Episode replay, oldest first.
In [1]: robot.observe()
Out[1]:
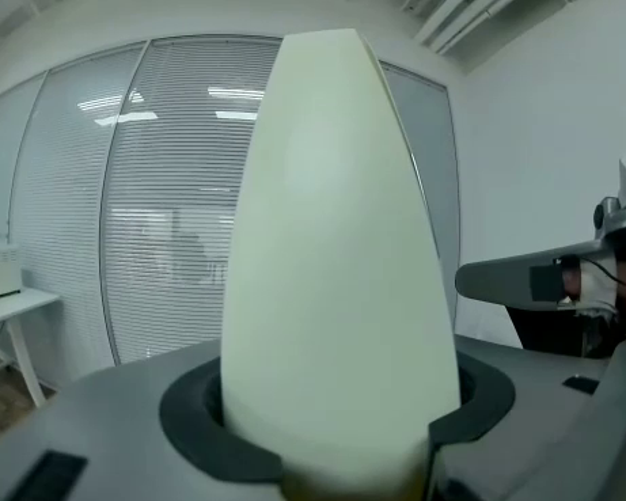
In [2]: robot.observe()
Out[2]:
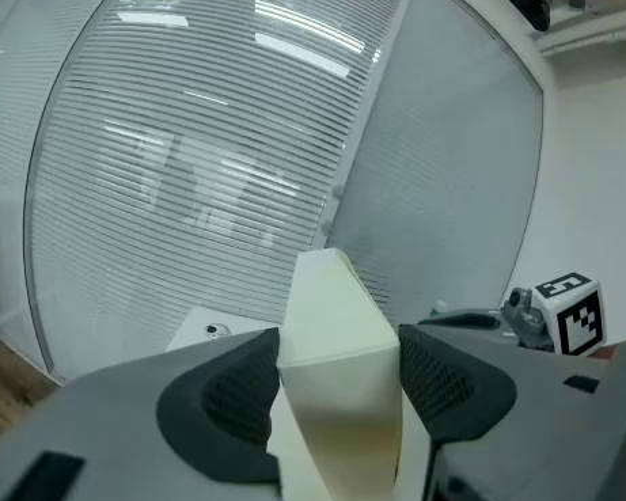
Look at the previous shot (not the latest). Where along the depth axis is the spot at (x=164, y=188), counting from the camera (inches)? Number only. 35.2
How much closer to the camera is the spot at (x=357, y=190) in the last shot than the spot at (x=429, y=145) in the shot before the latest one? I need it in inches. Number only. 22.2
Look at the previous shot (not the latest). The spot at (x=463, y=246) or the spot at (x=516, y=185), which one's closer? spot at (x=516, y=185)
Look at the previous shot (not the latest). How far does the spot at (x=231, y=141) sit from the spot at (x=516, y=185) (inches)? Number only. 66.2
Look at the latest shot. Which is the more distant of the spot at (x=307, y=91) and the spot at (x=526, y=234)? spot at (x=526, y=234)
